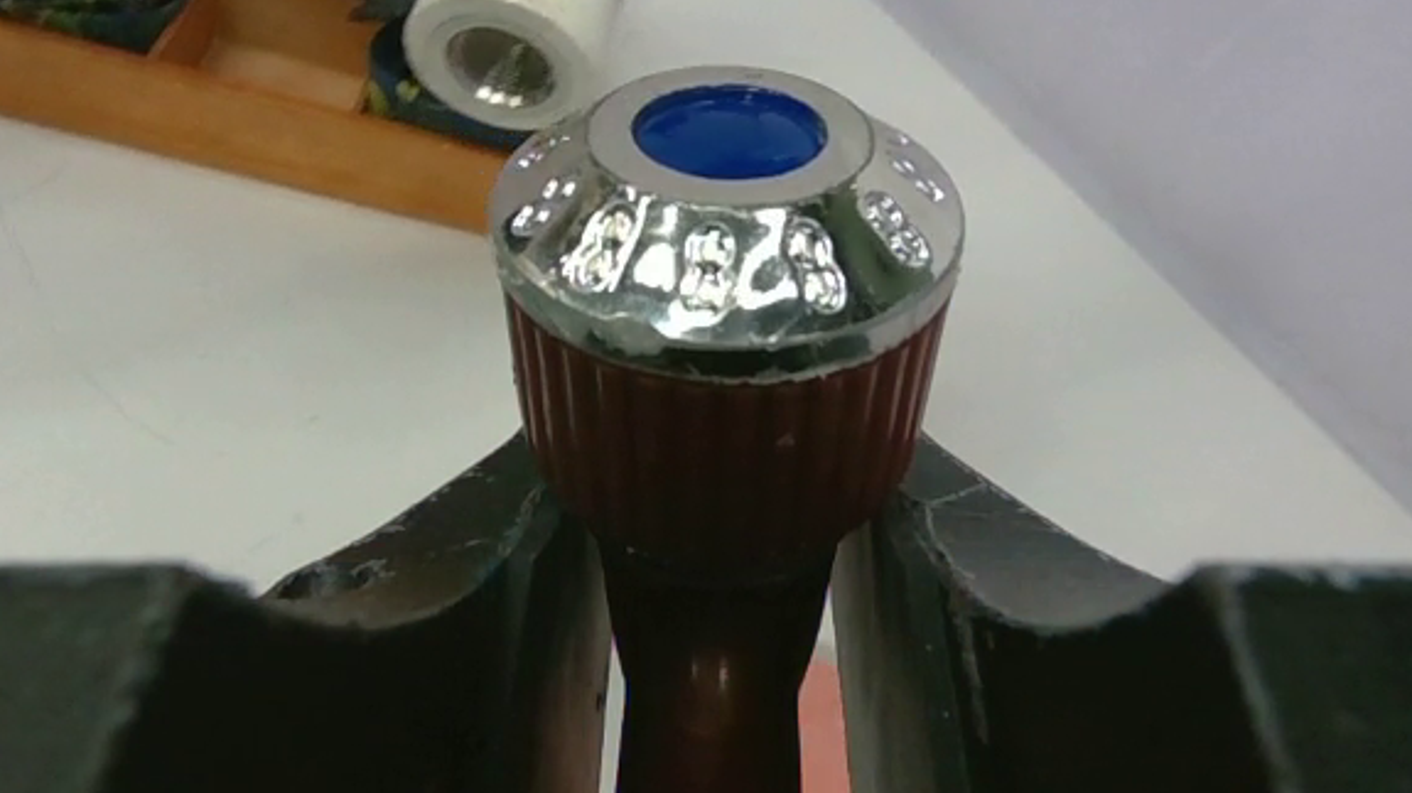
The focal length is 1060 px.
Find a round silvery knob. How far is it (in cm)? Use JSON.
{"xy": [728, 227], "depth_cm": 7.7}
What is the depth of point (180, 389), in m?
0.39
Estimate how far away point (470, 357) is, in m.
0.45
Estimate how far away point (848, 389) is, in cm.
7.9
